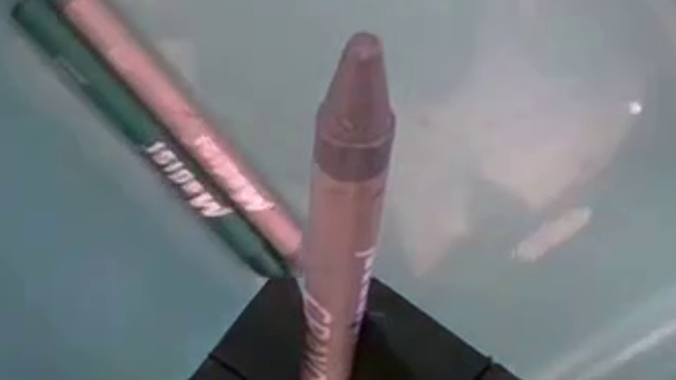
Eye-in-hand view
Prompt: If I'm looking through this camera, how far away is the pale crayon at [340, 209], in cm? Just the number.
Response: 7.3

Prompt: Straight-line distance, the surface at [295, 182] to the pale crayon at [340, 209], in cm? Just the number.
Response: 8.4

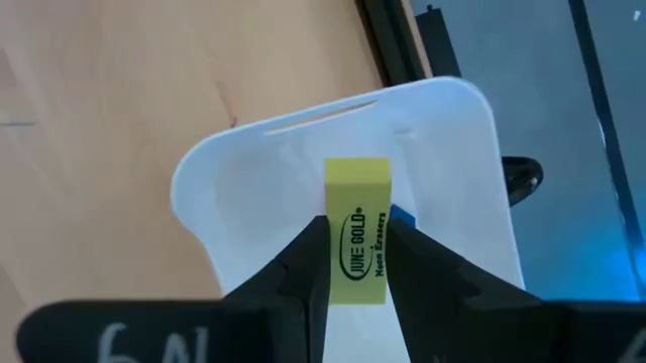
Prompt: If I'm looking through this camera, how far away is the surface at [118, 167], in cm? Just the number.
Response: 18.1

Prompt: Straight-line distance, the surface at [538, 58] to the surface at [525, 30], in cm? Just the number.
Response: 10.7

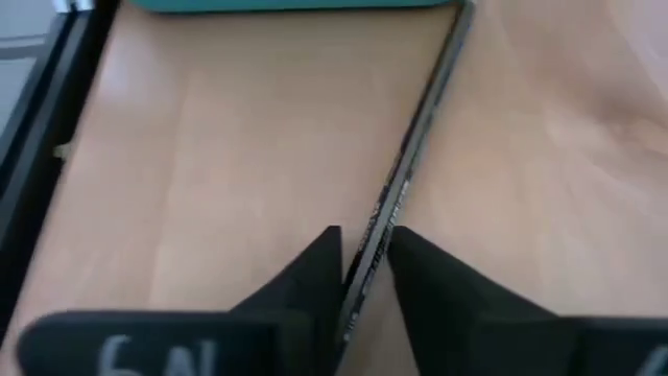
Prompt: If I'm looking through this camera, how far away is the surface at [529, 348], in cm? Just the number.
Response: 4.1

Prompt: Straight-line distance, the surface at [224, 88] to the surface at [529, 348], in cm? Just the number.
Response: 13.4

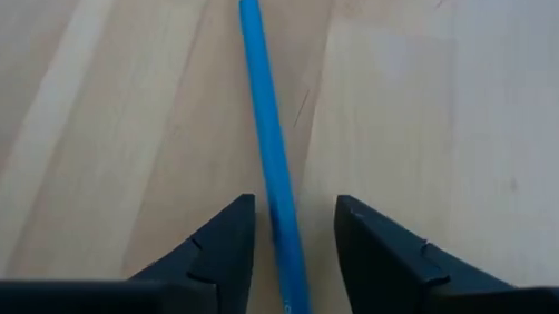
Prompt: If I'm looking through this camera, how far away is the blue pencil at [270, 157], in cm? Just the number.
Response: 10.7

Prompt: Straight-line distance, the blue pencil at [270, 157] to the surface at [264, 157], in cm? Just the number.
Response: 0.2

